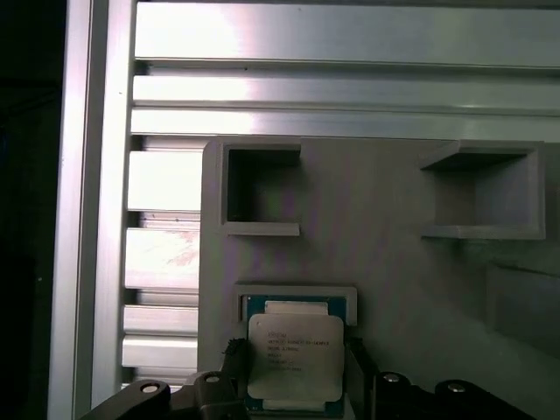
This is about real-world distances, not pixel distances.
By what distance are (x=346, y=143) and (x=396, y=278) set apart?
0.071 meters

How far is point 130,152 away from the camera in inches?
7.11

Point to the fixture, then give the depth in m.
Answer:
[393,288], 0.169 m

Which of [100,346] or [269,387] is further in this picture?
[100,346]

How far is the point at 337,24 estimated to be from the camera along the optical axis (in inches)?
7.07

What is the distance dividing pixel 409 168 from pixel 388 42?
0.067 m

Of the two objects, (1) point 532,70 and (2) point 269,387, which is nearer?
(2) point 269,387

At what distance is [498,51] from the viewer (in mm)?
177

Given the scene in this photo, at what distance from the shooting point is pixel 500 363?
0.167 metres

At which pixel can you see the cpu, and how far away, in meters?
(295, 360), 0.153 meters

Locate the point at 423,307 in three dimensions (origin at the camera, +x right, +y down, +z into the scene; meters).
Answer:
(0.071, 0.045, 0.168)

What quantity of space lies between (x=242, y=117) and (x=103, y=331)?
13.2cm

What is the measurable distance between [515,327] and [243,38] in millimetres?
190

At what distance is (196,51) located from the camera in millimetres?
181

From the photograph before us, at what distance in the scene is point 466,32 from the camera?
0.583ft

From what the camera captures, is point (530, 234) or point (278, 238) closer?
point (530, 234)

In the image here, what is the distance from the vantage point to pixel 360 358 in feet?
0.436

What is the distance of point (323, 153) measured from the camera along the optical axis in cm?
17.2

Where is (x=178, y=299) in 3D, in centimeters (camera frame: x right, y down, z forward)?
(-5.2, 4.4, 17.9)
